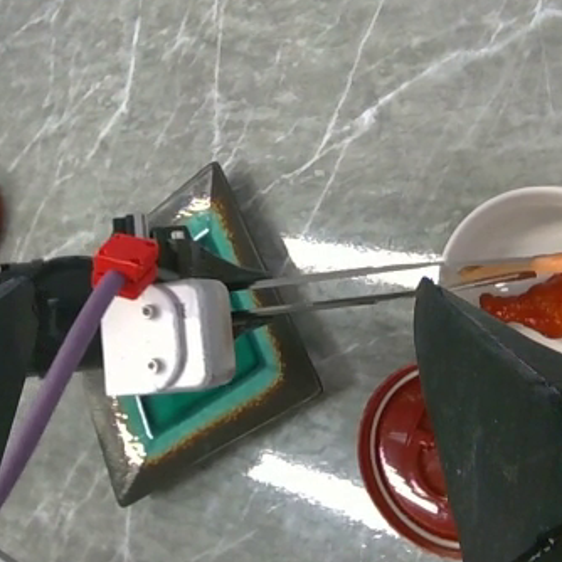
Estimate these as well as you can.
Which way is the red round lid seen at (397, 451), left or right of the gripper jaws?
It's right for the red round lid seen at (397, 451).
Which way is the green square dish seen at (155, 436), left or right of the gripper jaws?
It's left for the green square dish seen at (155, 436).
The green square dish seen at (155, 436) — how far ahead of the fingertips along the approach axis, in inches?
Roughly 5 in ahead of the tips.
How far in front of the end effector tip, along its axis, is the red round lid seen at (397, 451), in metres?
Still 0.07 m.
